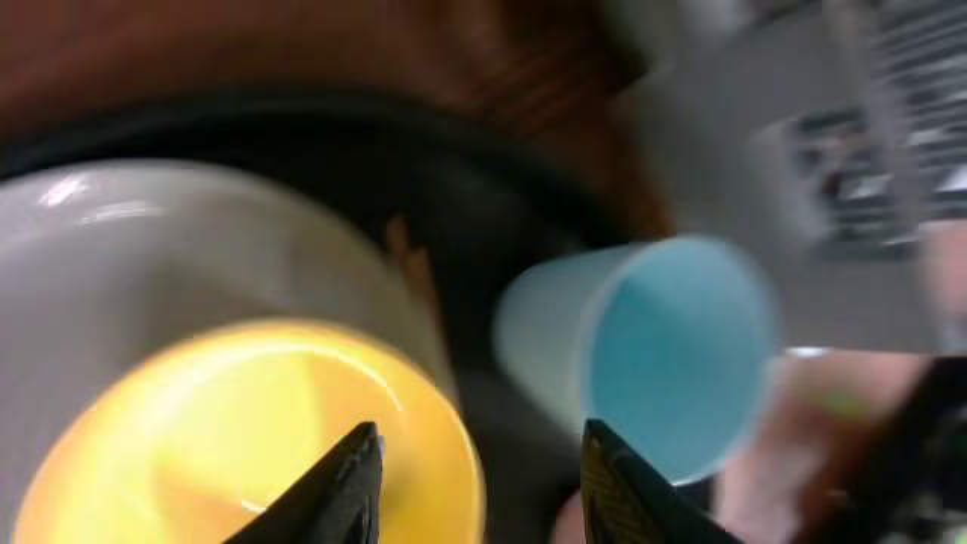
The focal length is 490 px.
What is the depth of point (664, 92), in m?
0.222
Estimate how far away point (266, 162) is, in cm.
17.7
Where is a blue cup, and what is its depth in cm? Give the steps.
Pixel: (636, 337)
Edge pixels: (515, 282), (767, 392)
Apparent size = sqrt((767 - 515)**2 + (392 - 282)**2) = 275 px
Actual size ~ 9.9 cm
Depth = focal length * actual size / apparent size = 490 * 9.9 / 275 = 17.6 cm
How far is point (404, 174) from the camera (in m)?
0.197
